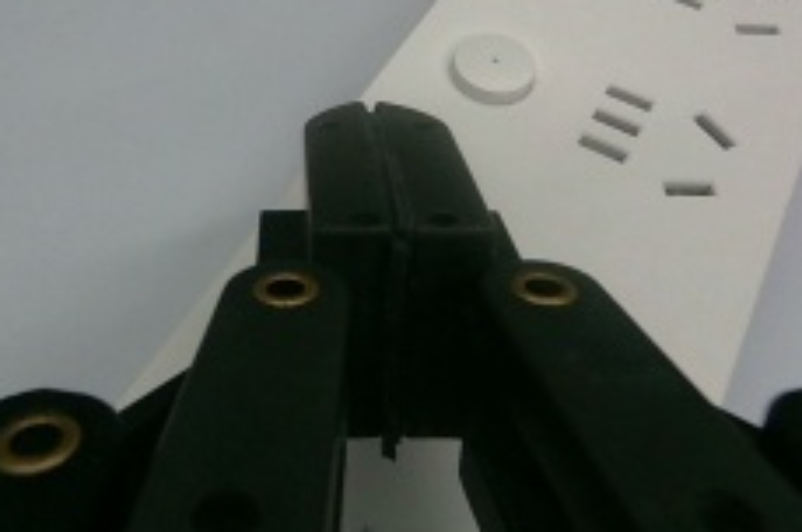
Operator: The round button — how wide is it in reality? Give it in m.
Robot: 0.014 meters
Operator: the depth at the round button? Give it in m.
Robot: 0.129 meters
